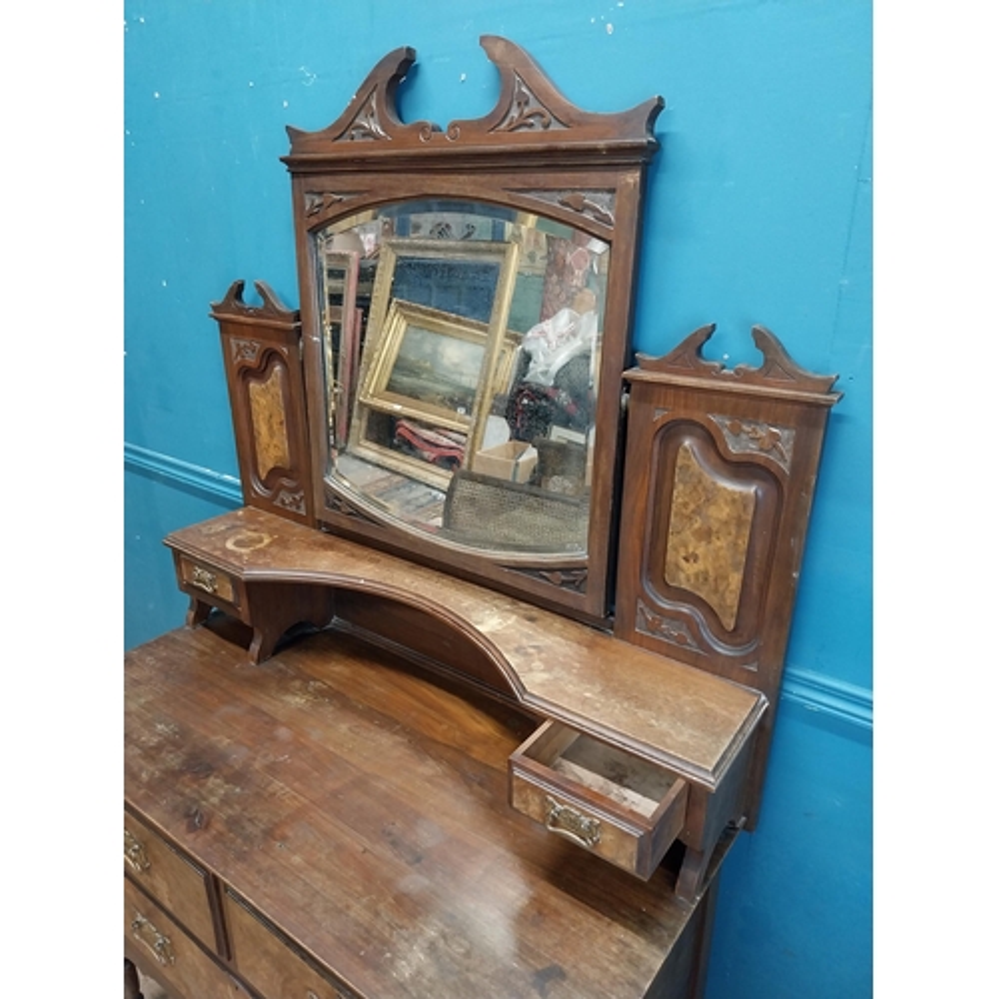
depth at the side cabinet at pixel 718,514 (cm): 136.8
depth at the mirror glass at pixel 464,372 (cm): 156.0
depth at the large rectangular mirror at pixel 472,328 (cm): 152.6
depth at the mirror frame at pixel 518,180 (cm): 138.1
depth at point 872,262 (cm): 120.6
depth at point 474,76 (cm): 143.1
